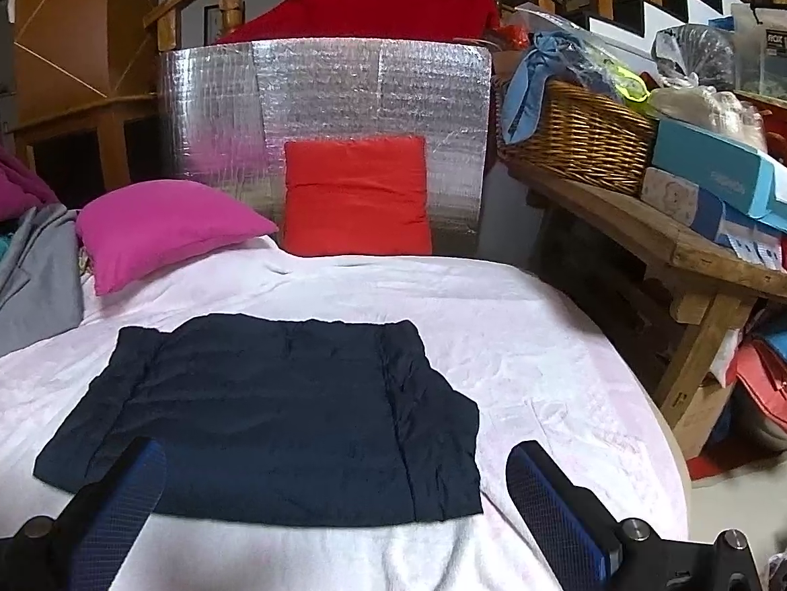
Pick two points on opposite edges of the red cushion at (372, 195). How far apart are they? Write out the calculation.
Real size ≈ 39.0 cm
Endpoints: (286, 197), (426, 195)
Size in the image = √((426 − 286)² + (197 − 195)²) = 140 px
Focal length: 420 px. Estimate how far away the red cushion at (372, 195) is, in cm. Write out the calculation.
Distance = focal length × real size / size in the image = 420 × 39.0 / 140 = 117.0 cm
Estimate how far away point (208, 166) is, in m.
1.193
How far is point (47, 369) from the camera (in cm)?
60.5
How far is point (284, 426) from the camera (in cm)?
41.9
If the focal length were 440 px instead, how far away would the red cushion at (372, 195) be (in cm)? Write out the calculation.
Distance = focal length × real size / size in the image = 440 × 39.0 / 140 = 122.6 cm
